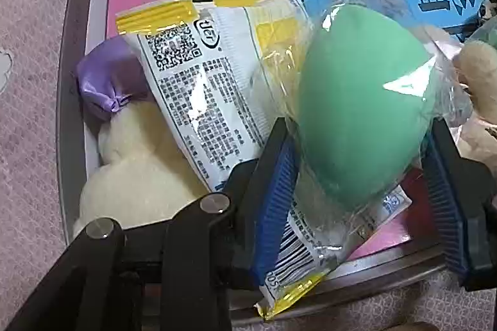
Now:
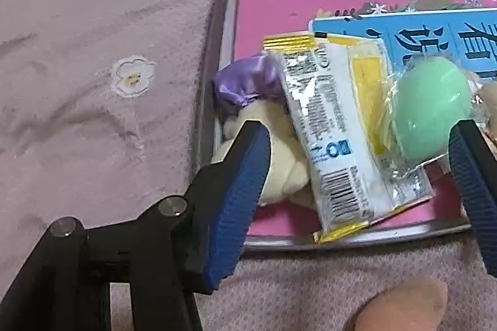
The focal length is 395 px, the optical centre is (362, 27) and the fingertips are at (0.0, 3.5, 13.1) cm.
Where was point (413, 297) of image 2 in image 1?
out of view
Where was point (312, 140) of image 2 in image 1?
[214, 172]
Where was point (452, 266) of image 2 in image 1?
[438, 297]
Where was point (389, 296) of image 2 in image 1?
out of view
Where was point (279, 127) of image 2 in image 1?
[164, 147]
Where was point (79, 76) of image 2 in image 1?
out of view
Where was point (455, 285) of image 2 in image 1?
[444, 318]
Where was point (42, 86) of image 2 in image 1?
out of view
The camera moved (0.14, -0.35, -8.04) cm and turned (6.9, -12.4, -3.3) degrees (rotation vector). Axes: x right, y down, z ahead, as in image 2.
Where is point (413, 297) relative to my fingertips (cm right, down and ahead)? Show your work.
Same point in image 1: out of view, so can't triangulate
Depth by eye ≈ 17.0 cm
Right of the camera ≈ 2.7 cm
Down from the camera ≈ 14.1 cm
Offset = (right, down, depth) - fingertips = (2.7, 14.1, 17.0) - (0.0, 3.5, 13.1) = (2.7, 10.6, 3.9) cm
Would the fingertips close on that exact spot? no
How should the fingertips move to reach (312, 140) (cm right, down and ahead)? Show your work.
Same point in image 1: (214, 172)
Lens distortion: noticeable, but triangulation still works here
With the camera's turn undone = (214, 172) rotated by (-6.9, 12.4, 3.3) degrees = (291, 212)
Disparity in y = 212 - 140 = 72 px
Pixels from centre = 212 - 27 = 185 px
Depth = (focal length · move down - pixels from centre · move ahead) / disparity = (395 · (-0.35) - 185 · (-8.04)) / 72 = (-138.25 - (-1487.4)) / 72 = 1349.15 / 72 = 18.7 cm
Right of the camera ≈ -2.5 cm
Down from the camera ≈ 5.6 cm
Offset = (right, down, depth) - fingertips = (-2.5, 5.6, 18.7) - (0.0, 3.5, 13.1) = (-2.5, 2.1, 5.6) cm
Would the fingertips close on that exact spot? no
